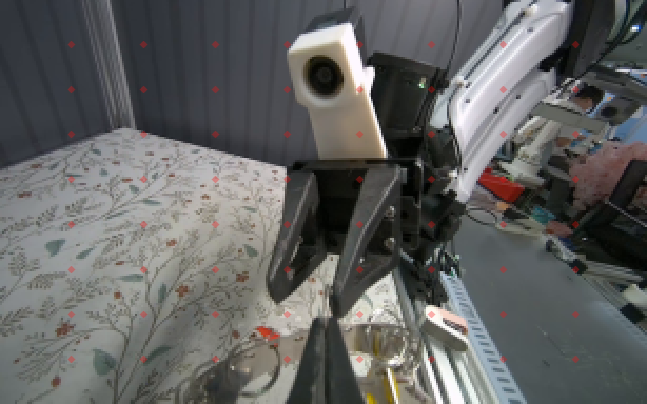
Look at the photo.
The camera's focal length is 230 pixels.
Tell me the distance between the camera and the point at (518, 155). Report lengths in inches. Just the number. 42
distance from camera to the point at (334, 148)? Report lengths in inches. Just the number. 7
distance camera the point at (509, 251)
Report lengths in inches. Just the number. 22
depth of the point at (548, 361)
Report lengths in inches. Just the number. 13
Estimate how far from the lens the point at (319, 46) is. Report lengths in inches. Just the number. 4
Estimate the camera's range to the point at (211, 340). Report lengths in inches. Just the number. 10
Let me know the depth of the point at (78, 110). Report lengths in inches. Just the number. 21
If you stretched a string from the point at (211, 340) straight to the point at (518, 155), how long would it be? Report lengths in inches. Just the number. 54
